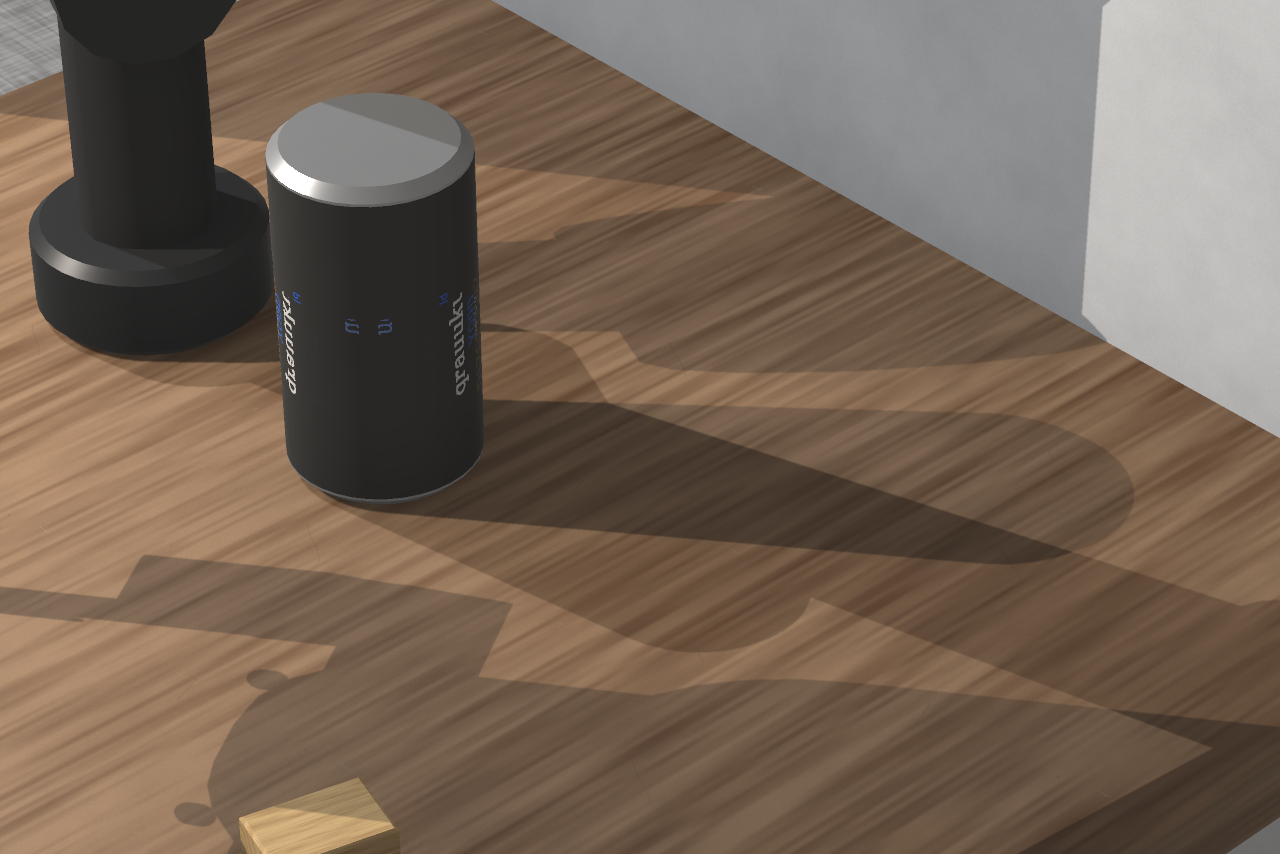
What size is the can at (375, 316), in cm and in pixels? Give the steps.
Real size ≈ 13.4 cm
Endpoints: (367, 93), (383, 503)
Apparent size = √((383 - 367)² + (503 - 93)²) = 410 px
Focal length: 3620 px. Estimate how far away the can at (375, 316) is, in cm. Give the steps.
Distance from the camera = focal length · real size / apparent size = 3620 · 13.4 / 410 = 118.3 cm
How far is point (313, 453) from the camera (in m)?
1.184
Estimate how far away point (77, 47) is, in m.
1.214
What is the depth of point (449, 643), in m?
1.131
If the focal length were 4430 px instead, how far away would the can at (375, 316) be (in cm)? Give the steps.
Distance from the camera = focal length · real size / apparent size = 4430 · 13.4 / 410 = 144.8 cm
